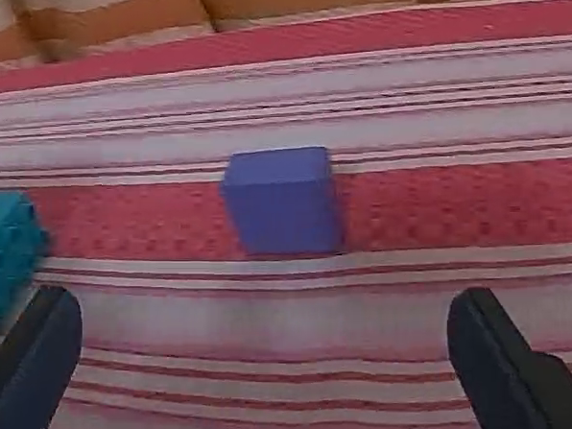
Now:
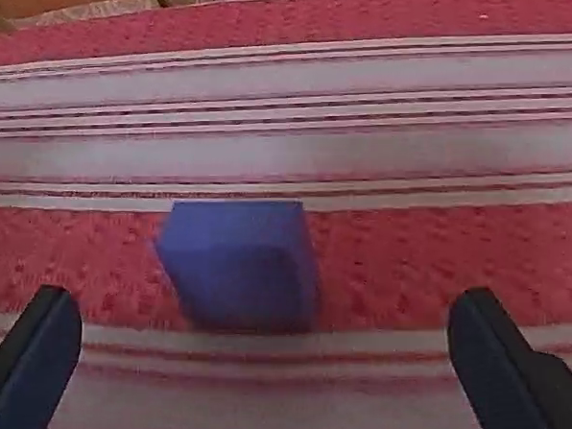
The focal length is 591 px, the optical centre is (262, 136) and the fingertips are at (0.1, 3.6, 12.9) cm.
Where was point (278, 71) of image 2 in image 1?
[322, 76]
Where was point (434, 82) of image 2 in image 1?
[453, 77]
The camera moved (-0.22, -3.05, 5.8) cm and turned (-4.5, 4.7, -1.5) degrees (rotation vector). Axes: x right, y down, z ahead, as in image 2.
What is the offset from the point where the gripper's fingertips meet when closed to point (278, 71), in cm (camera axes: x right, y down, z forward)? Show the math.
In image 1: (322, 76)
Lens distortion: small
Corrected for the turn = (322, 76) rotated by (4.5, -4.7, 1.5) degrees = (276, 30)
Parallax in y = 30 - 71 = -41 px
Pixels from centre = 30 - 136 = -106 px
Depth = (focal length · move down - pixels from centre · move ahead) / parallax = (591 · (-3.05) - (-106) · 5.8) / (-41) = (-1802.55 - (-614.8)) / (-41) = -1187.75 / (-41) = 29.0 cm
Right of the camera = (x - centre x) · depth / focal length = (278 - 262) · 29.0 / 591 = 0.8 cm
Down from the camera = (y - centre y) · depth / focal length = (71 - 136) · 29.0 / 591 = -3.2 cm
Offset = (right, down, depth) - fingertips = (0.8, -3.2, 29.0) - (0.1, 3.6, 12.9) = (0.7, -6.8, 16.1) cm
Would closing now pinch that exact spot? no
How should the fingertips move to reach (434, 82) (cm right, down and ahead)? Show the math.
In image 1: (453, 77)
Lens distortion: small
Corrected for the turn = (453, 77) rotated by (4.5, -4.7, 1.5) degrees = (404, 36)
Parallax in y = 36 - 82 = -46 px
Pixels from centre = 36 - 136 = -100 px
Depth = (focal length · move down - pixels from centre · move ahead) / parallax = (591 · (-3.05) - (-100) · 5.8) / (-46) = (-1802.55 - (-580)) / (-46) = -1222.55 / (-46) = 26.6 cm
Right of the camera ≈ 8.0 cm
Down from the camera ≈ -2.5 cm
Offset = (right, down, depth) - fingertips = (8.0, -2.5, 26.6) - (0.1, 3.6, 12.9) = (7.9, -6.1, 13.7) cm
Would closing now pinch that exact spot? no
